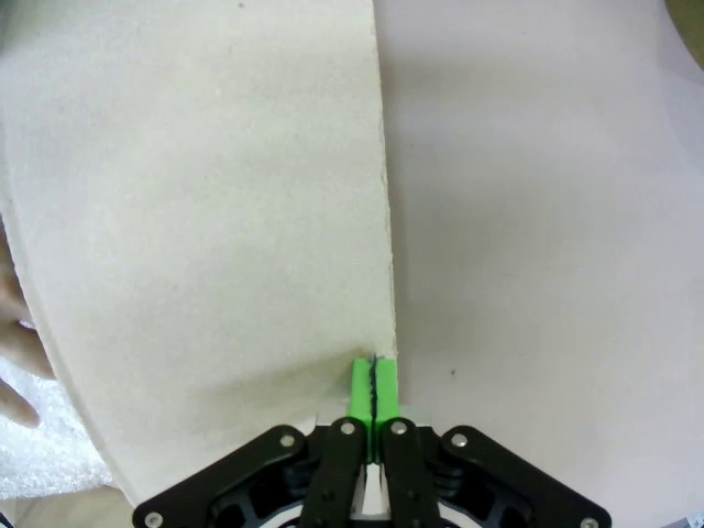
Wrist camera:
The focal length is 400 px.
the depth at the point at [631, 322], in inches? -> 7 in
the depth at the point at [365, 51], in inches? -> 5 in
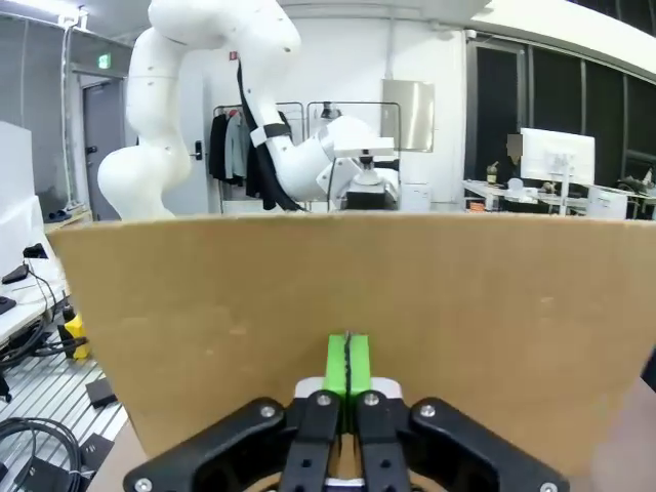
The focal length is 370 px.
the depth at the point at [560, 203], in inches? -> 100 in
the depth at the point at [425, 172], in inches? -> 160 in
